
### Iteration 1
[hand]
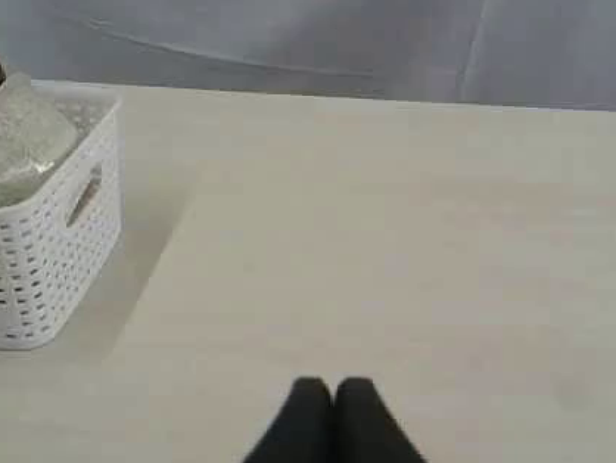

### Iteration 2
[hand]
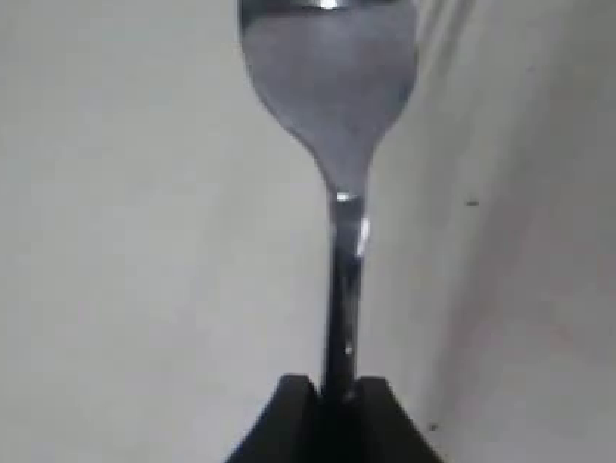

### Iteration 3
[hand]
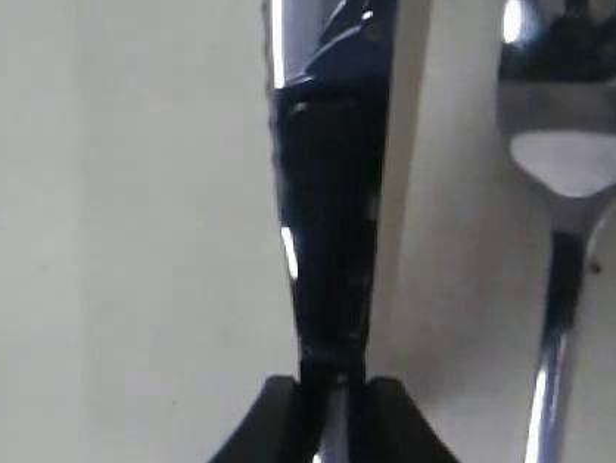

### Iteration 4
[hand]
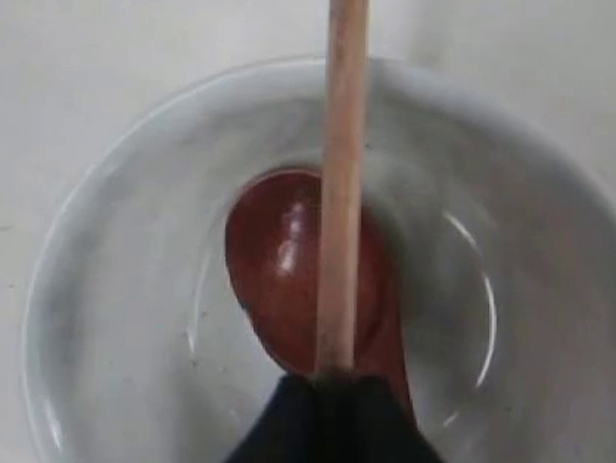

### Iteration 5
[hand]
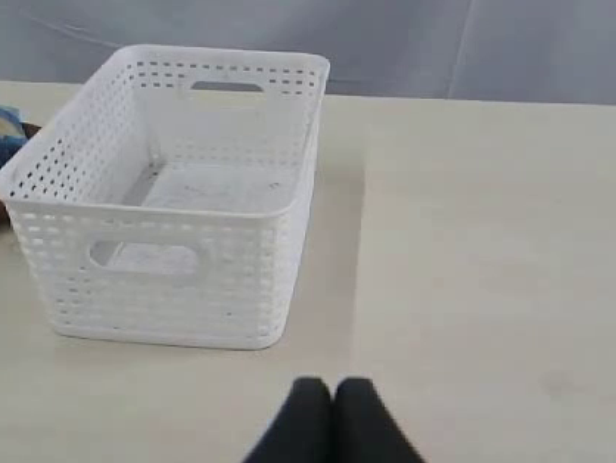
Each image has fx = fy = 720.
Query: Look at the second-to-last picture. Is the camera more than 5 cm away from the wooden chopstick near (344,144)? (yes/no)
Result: Yes
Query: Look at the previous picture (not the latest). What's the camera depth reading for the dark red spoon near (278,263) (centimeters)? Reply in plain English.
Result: The dark red spoon near (278,263) lies at roughly 16.6 cm from the camera.
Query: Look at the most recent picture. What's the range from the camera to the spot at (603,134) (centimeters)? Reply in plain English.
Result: The depth of the spot at (603,134) is 61.1 cm.
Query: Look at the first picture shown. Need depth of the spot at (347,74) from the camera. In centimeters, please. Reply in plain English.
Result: The spot at (347,74) has a depth from the camera of 86.4 cm.
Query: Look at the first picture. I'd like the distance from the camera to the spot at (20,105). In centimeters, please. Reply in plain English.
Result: The spot at (20,105) lies at roughly 38.0 cm from the camera.
